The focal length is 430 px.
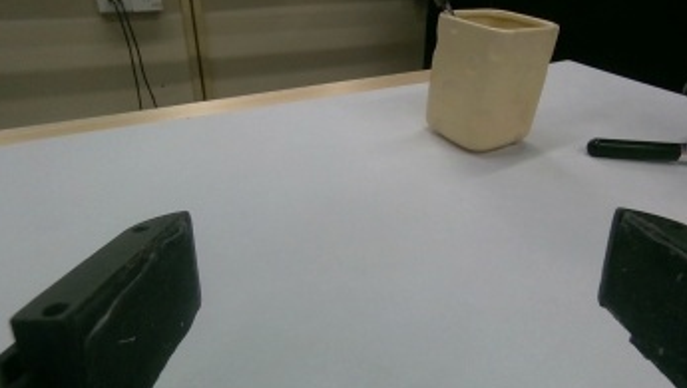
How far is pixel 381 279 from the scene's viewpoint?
0.815 feet

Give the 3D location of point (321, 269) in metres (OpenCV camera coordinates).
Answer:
(-0.013, 0.044, 0.253)

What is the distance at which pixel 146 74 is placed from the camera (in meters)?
1.395

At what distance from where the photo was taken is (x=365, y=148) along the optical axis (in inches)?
15.33

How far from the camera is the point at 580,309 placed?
0.761ft

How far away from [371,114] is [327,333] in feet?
0.954

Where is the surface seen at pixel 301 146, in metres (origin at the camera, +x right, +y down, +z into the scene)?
(-0.037, -0.043, 0.390)

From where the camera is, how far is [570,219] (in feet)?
1.001

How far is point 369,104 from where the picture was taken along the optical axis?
0.481 m

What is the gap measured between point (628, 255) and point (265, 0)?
62.83 inches

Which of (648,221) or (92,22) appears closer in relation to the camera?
(648,221)

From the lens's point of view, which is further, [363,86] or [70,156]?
[363,86]

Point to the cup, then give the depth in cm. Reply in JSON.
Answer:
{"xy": [488, 78], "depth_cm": 34.7}

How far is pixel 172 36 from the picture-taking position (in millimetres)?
1391

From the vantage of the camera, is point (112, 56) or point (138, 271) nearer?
point (138, 271)

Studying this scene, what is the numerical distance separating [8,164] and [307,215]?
244 millimetres

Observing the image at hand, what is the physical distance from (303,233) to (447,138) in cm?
19.0

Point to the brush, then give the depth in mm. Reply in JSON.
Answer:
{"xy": [678, 150], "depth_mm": 378}

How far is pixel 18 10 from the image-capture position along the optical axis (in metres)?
1.157
